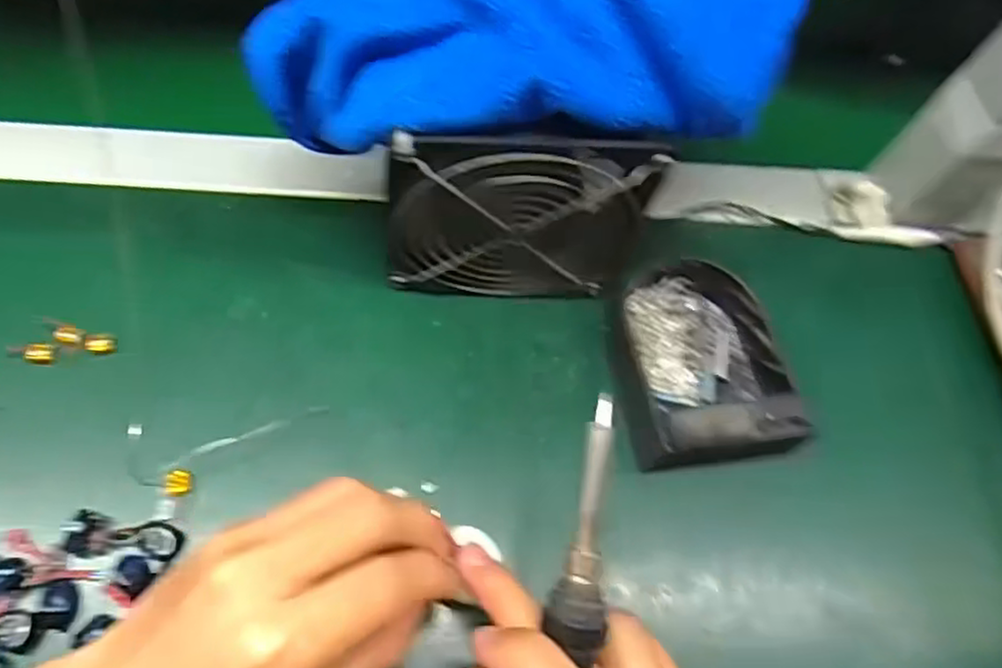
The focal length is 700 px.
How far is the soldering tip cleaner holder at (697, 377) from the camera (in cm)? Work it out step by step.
Edges: (680, 258), (729, 461)
Actual size: about 10.4 cm
Size in the image = sqrt((729 - 680)^2 + (461 - 258)^2) = 209 px
Distance = focal length * actual size / size in the image = 700 * 10.4 / 209 = 34.8 cm
